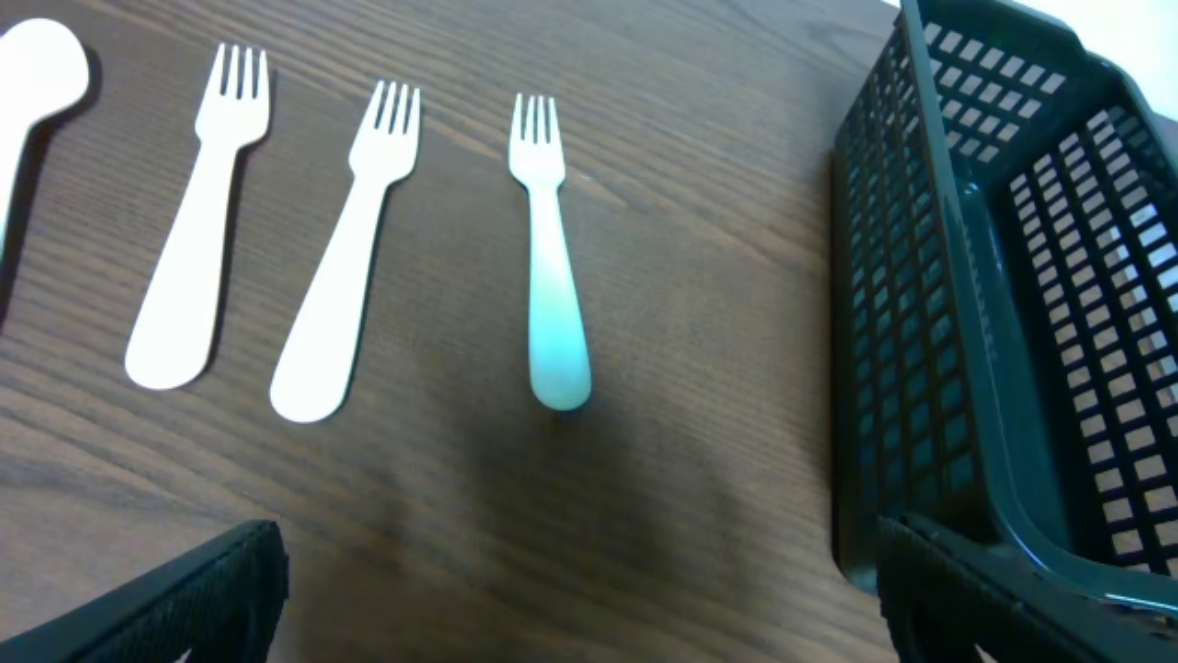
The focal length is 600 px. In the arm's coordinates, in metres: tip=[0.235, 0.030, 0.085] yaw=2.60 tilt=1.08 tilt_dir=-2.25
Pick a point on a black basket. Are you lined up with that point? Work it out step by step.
Black basket: at (1004, 190)
Spot straight below the gripper: (502, 634)
Offset right in the picture ≈ 0.262 m
Offset up in the picture ≈ 0.237 m
Picture right, in the arm's axes = (cos(yaw), sin(yaw)) = (cos(2.60), sin(2.60)) = (-0.857, 0.516)
Picture up, in the arm's axes = (-sin(yaw), cos(yaw)) = (-0.516, -0.857)
Move = offset right · picture right + offset up · picture up = 0.262 · (-0.857, 0.516) + 0.237 · (-0.516, -0.857) = (-0.347, -0.068) m
Target = tip + move = (0.235, 0.030) + (-0.347, -0.068) = (-0.112, -0.038) m
Distance to move = √((-0.347)² + (-0.068)²) = 0.354 m
Lined up (within 0.02 m)? 0.354 ≥ 0.02, so no
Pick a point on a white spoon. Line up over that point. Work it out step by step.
White spoon: at (43, 56)
Spot straight below the gripper: (502, 634)
Offset right in the picture ≈ -0.203 m
Offset up in the picture ≈ 0.195 m
Picture right, in the arm's axes = (cos(yaw), sin(yaw)) = (cos(2.60), sin(2.60)) = (-0.857, 0.516)
Picture up, in the arm's axes = (-sin(yaw), cos(yaw)) = (-0.516, -0.857)
Move = offset right · picture right + offset up · picture up = -0.203 · (-0.857, 0.516) + 0.195 · (-0.516, -0.857) = (0.073, -0.272) m
Target = tip + move = (0.235, 0.030) + (0.073, -0.272) = (0.308, -0.242) m
Distance to move = √(0.073² + (-0.272)²) = 0.282 m
Lined up to begin with (within 0.02 m)? 0.282 ≥ 0.02, so no
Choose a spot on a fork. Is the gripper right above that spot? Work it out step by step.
Fork: at (170, 343)
Spot straight below the gripper: (502, 634)
Offset right in the picture ≈ -0.116 m
Offset up in the picture ≈ 0.078 m
Picture right, in the arm's axes = (cos(yaw), sin(yaw)) = (cos(2.60), sin(2.60)) = (-0.857, 0.516)
Picture up, in the arm's axes = (-sin(yaw), cos(yaw)) = (-0.516, -0.857)
Move = offset right · picture right + offset up · picture up = -0.116 · (-0.857, 0.516) + 0.078 · (-0.516, -0.857) = (0.059, -0.127) m
Target = tip + move = (0.235, 0.030) + (0.059, -0.127) = (0.294, -0.097) m
Distance to move = √(0.059² + (-0.127)²) = 0.140 m
Lined up (within 0.02 m)? 0.140 ≥ 0.02, so no
